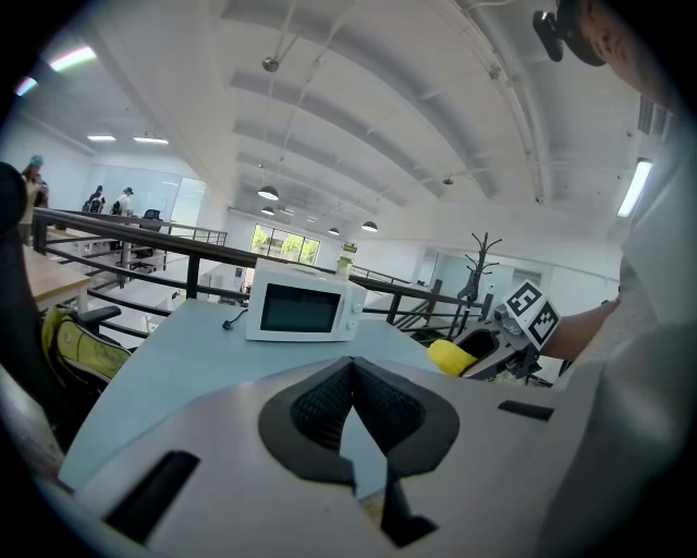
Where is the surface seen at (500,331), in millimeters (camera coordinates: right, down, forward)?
(257, 94, 216)

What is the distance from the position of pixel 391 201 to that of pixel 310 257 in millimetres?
3737

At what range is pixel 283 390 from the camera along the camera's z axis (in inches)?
2.41

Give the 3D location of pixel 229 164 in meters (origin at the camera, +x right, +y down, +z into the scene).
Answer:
(-3.781, -3.551, 3.850)

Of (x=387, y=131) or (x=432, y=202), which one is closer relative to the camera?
(x=387, y=131)

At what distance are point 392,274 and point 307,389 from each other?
5894mm

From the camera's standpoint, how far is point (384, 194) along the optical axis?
4889 millimetres

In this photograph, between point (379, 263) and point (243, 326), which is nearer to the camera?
point (243, 326)

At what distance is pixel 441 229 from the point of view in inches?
178.17

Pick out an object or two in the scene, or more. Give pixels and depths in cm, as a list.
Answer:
- corn cob [450,356]: 22.0 cm

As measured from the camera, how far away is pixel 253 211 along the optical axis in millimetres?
5859

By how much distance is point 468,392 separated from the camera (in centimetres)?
5.3

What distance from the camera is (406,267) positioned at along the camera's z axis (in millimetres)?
5432

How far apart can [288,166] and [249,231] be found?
10.327ft

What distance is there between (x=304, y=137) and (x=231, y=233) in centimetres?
473.7

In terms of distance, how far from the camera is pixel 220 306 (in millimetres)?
628

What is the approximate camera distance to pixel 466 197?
3635mm

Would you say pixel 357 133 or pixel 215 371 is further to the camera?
pixel 357 133
